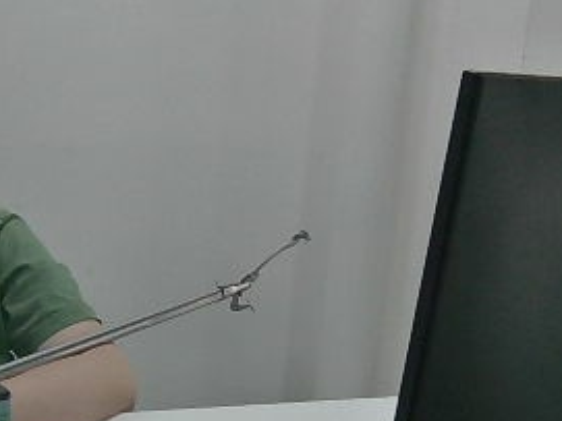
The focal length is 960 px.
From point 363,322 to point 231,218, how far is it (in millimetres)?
440

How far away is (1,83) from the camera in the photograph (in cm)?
214.2

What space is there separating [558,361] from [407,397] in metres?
0.12

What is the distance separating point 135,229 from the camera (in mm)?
2332

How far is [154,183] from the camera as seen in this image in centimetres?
232.7

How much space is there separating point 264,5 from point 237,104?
0.811ft

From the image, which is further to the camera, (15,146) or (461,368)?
(15,146)

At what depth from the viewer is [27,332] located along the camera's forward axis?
3.791ft

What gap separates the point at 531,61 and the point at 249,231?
90.1 centimetres

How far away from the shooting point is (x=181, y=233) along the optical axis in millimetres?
2380

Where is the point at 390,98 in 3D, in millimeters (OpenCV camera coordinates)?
(244, -248, 2136)

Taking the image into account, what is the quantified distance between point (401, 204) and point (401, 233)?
66mm

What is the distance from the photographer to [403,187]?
2.17 metres

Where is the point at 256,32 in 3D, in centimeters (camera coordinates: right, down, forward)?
(-6.0, -43.2, 234.1)

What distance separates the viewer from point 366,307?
223.4cm

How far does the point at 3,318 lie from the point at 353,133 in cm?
112.5

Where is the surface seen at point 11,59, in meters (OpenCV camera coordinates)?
(-0.595, -0.334, 2.141)

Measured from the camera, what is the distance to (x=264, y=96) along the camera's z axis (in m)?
2.38

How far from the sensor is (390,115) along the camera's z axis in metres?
2.15
